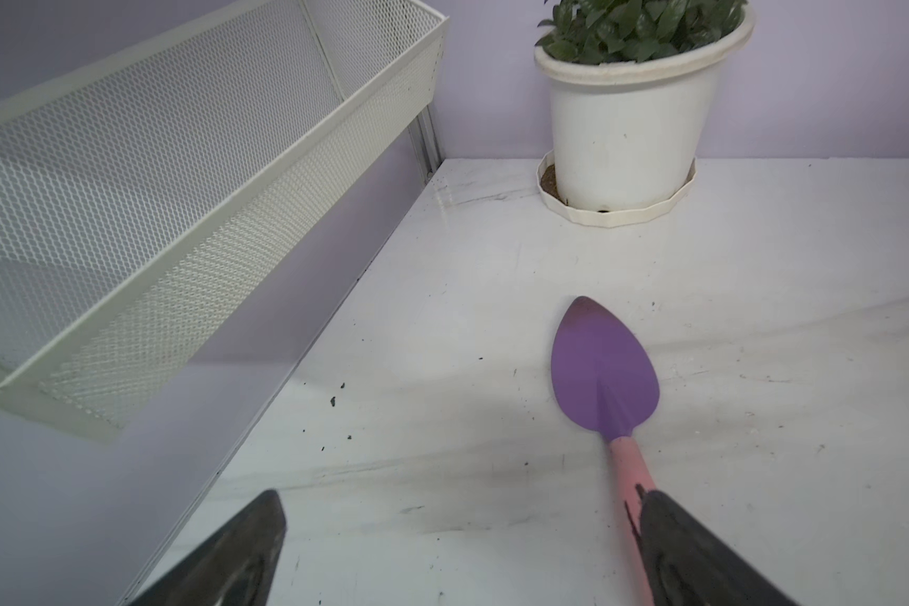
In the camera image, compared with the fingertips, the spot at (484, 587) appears lower.
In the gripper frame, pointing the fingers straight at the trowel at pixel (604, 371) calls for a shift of 4.0 in right and 2.6 in down.
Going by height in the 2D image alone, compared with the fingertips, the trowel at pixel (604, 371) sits higher.
